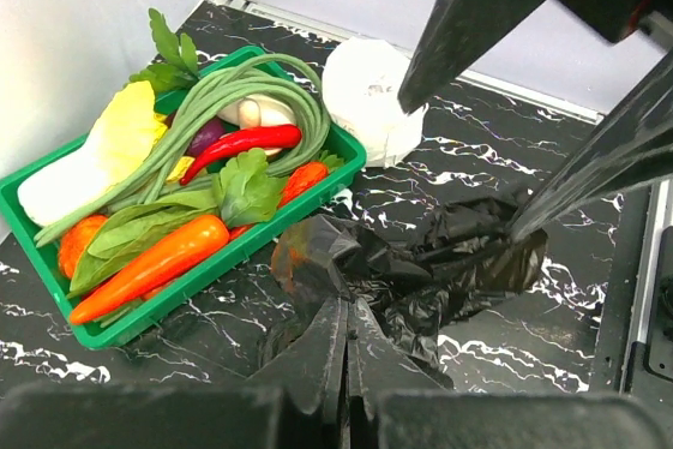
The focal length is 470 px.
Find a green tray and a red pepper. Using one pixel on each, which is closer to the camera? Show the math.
Green tray: pixel (92, 336), depth ≈ 46.0 cm
Red pepper: pixel (266, 136), depth ≈ 56.8 cm
Compare the depths: 46.0 < 56.8
Closer: green tray
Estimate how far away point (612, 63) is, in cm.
64.9
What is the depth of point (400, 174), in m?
0.627
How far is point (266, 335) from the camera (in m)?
0.523
